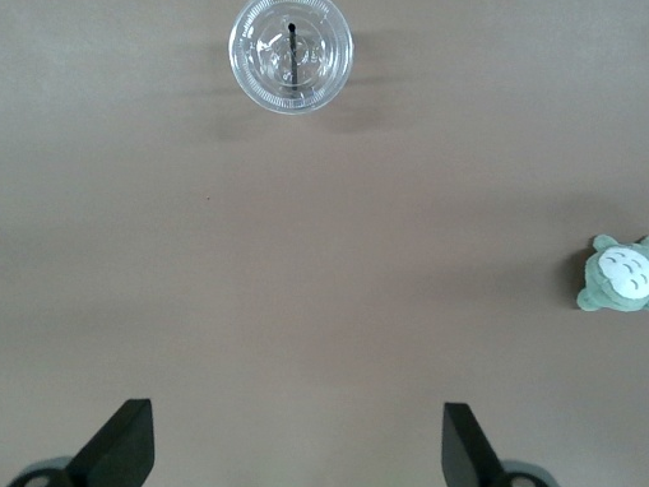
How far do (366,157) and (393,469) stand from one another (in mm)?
423

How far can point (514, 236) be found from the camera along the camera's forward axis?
22.82 inches

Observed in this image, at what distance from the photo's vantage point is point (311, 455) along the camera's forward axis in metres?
0.663

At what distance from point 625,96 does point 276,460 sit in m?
0.620

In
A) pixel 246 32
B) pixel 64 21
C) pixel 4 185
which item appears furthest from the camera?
pixel 4 185

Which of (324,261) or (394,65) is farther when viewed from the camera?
(324,261)

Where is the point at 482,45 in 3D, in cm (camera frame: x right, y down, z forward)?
(17.0, -21.4, 52.2)

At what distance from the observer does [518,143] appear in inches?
21.66

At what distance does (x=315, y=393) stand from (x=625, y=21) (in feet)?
1.837

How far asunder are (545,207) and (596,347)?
0.664 feet

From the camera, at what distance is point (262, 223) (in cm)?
57.6

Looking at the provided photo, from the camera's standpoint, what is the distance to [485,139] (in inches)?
21.62

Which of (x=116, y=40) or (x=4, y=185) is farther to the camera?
(x=4, y=185)

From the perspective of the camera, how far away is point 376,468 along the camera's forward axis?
66.9cm

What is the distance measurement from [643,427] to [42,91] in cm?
85.1

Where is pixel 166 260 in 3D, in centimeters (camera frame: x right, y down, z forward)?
(-18.7, 2.0, 58.8)

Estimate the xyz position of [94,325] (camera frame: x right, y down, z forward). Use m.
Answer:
(-0.281, 0.101, 0.611)

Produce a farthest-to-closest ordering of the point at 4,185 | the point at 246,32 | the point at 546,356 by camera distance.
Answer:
1. the point at 546,356
2. the point at 4,185
3. the point at 246,32

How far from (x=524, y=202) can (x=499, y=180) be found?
41mm

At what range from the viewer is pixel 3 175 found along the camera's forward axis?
0.560m

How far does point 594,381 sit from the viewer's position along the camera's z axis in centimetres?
63.3

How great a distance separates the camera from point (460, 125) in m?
0.545
